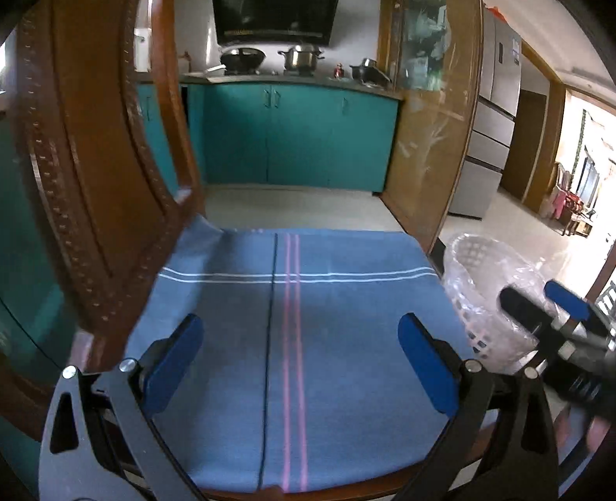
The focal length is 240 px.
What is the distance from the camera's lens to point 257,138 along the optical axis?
4.562 feet

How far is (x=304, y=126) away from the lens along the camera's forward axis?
1.376 meters

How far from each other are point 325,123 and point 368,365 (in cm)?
147.3

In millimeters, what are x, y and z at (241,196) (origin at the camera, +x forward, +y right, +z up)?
(1511, -438, 358)

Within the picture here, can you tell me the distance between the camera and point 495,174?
1.452 m

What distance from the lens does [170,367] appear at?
7.1 centimetres

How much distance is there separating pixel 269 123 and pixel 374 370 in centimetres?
148.1

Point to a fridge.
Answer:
(492, 126)

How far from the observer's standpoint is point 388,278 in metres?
0.346

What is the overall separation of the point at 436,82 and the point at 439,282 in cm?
119.8

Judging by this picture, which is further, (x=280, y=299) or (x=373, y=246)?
(x=373, y=246)

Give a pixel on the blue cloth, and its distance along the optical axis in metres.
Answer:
[293,332], 0.264 metres

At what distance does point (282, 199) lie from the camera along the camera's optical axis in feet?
4.987

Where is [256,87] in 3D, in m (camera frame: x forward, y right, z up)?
(1.188, -0.303, 0.990)

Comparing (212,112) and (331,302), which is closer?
(331,302)

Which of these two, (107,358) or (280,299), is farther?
(280,299)

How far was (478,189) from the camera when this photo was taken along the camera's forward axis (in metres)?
1.536

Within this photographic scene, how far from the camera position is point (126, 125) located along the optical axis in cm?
17.2

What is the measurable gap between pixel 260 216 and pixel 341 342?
1.165m
